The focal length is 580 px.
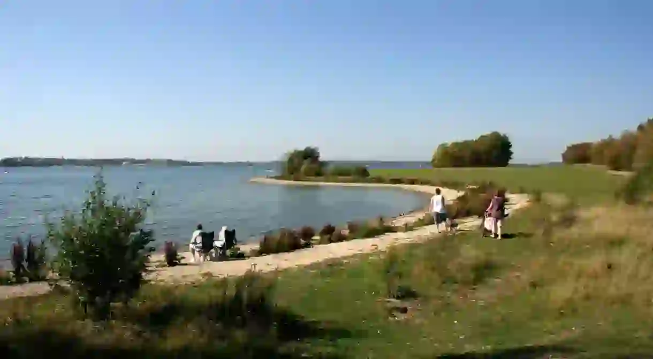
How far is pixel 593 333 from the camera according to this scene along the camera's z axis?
24.2 feet

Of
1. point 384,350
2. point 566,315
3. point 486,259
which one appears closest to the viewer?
point 384,350

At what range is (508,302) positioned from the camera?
9.92 m

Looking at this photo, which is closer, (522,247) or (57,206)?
(522,247)

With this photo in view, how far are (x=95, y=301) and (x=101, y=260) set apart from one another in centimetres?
69

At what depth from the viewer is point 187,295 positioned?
983cm

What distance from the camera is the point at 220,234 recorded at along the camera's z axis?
20266 mm

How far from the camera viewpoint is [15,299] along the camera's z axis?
11.1 metres

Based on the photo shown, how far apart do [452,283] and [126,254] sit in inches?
261

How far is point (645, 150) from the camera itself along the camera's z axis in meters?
28.3

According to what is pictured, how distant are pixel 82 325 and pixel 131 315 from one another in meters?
0.99

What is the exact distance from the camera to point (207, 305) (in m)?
8.47

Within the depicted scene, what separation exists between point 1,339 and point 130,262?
6.92 ft

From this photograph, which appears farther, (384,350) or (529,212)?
(529,212)

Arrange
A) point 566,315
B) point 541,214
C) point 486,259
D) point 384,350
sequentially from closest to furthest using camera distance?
1. point 384,350
2. point 566,315
3. point 486,259
4. point 541,214

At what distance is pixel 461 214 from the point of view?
106ft

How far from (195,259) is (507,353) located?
1428 centimetres

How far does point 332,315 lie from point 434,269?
3.92 metres

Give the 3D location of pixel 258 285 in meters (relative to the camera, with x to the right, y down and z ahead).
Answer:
(-1.04, 1.64, 8.96)

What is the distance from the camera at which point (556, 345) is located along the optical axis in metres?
6.77

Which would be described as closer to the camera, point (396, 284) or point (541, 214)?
point (396, 284)

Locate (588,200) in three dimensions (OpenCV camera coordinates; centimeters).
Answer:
(1533, 125, 3397)

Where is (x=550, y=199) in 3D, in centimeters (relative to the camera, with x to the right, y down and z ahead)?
(1415, 129, 3669)
